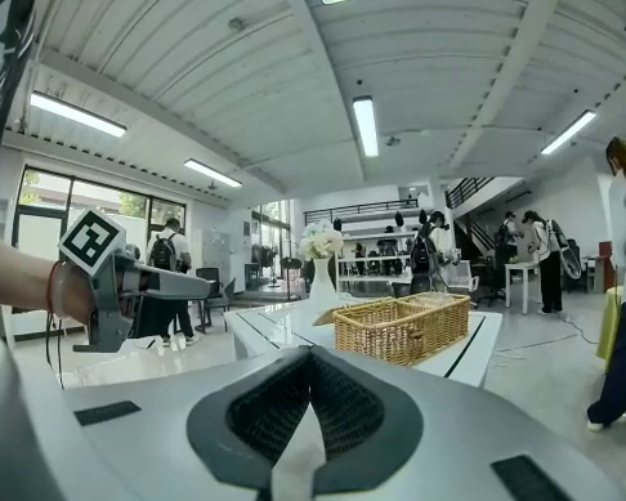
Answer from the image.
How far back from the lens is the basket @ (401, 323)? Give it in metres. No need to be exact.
0.29 metres
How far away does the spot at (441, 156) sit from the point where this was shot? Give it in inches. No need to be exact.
127 inches
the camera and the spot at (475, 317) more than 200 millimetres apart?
yes
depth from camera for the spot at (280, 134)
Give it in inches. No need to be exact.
105 inches
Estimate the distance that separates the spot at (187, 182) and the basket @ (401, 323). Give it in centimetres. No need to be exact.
501 centimetres
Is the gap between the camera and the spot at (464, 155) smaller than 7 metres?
yes
